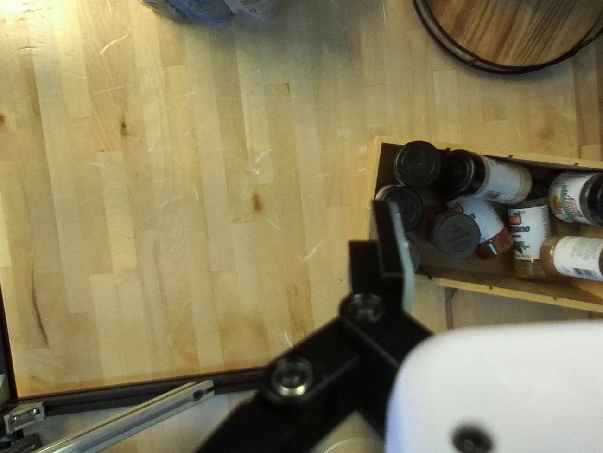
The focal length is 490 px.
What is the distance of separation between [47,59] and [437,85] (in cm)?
44.7

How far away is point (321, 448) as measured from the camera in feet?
1.852

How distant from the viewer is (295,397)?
101mm

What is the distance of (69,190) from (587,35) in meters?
0.619

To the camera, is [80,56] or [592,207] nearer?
[592,207]

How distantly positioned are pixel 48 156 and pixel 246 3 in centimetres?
28.7

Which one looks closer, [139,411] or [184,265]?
[139,411]

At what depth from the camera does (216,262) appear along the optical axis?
0.586 metres

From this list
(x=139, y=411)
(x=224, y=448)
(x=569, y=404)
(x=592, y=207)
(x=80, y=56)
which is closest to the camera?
(x=569, y=404)

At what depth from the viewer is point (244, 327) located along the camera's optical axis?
1.950ft

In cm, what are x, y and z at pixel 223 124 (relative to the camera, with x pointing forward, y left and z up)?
(56.9, 9.0, 11.9)

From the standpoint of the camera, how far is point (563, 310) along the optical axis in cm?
58.0

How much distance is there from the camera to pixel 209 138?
22.47 inches

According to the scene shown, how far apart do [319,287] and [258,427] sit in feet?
1.617

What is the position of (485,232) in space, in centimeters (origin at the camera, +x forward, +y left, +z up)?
(52.1, -20.2, -0.6)

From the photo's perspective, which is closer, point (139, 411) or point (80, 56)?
point (139, 411)

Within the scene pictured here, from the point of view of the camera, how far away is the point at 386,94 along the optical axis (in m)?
0.561

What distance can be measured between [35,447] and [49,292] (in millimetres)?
182

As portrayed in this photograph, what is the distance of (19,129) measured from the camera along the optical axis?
57.4 cm

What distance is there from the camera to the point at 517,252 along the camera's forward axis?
1.760 feet

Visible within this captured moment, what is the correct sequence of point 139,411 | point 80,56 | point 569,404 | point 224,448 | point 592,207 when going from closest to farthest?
point 569,404, point 224,448, point 592,207, point 139,411, point 80,56

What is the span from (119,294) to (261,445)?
21.33 inches

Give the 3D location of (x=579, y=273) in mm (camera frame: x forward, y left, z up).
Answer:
(466, -276, -47)
